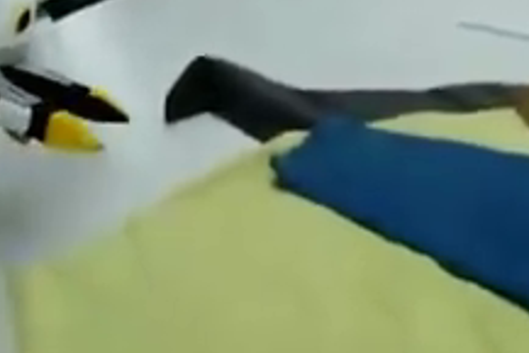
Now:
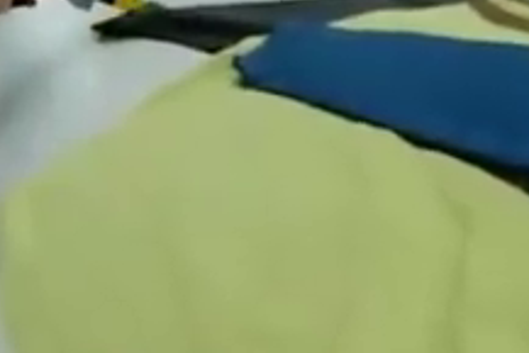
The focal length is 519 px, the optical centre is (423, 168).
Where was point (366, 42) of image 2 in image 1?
[408, 150]
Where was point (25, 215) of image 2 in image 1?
[50, 299]
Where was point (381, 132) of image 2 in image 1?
[419, 258]
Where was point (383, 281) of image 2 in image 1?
out of view
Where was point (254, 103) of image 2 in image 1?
[289, 209]
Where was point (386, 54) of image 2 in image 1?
[428, 167]
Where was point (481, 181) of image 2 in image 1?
[521, 324]
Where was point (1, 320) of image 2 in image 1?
out of view
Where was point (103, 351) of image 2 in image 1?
out of view
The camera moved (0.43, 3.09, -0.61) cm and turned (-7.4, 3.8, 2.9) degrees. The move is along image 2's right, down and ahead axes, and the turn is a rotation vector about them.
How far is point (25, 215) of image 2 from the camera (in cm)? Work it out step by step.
Same point in image 1: (50, 299)
Lens distortion: too large to triangulate
Depth by eye ≈ 24.9 cm
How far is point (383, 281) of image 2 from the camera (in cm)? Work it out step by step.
Same point in image 1: out of view, so can't triangulate
Depth by eye ≈ 18.4 cm
